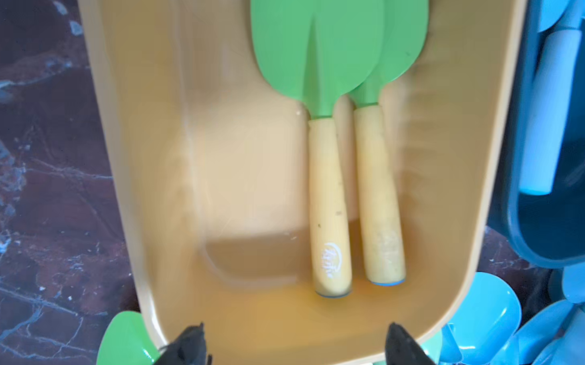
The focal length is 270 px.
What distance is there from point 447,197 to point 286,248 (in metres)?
0.104

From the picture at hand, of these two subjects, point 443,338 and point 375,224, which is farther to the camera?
point 443,338

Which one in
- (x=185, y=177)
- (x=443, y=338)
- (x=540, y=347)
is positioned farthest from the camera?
(x=540, y=347)

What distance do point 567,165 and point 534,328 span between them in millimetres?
148

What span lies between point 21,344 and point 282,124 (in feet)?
0.681

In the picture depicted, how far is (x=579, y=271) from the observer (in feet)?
0.757

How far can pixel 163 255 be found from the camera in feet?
0.436

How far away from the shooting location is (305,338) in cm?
15.2

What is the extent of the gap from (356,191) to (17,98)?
195 mm

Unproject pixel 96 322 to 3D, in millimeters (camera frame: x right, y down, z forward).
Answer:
(-128, 86, 175)

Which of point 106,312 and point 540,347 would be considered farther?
point 540,347

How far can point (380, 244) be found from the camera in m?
0.162

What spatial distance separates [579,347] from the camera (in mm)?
256

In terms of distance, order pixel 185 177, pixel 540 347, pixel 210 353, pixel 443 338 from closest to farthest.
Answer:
pixel 210 353, pixel 185 177, pixel 443 338, pixel 540 347

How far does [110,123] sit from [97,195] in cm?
8.2

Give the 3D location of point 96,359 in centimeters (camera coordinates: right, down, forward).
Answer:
(-13.2, 11.2, 18.0)

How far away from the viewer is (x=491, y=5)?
121 millimetres

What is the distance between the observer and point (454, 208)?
0.145m

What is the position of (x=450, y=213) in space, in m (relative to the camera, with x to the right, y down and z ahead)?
(0.087, 0.016, 0.148)

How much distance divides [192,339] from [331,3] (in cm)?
15.1

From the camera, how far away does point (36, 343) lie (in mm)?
169

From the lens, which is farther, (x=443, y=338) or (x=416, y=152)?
(x=443, y=338)

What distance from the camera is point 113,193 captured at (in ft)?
0.519
